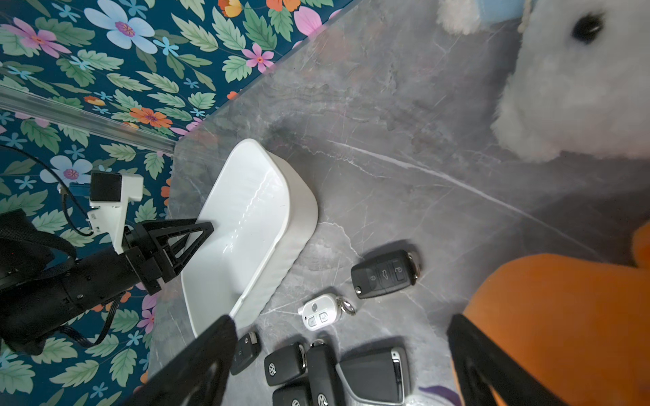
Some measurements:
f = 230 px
**Which of the black flip key at pixel [285, 362] or the car key at pixel [382, 275] has the larger y coordinate if y increases upward in the image?**
the car key

**In the camera image, if the gripper moves a little to the right, is it moving toward or away from the car key at pixel [382, 275]?**
toward

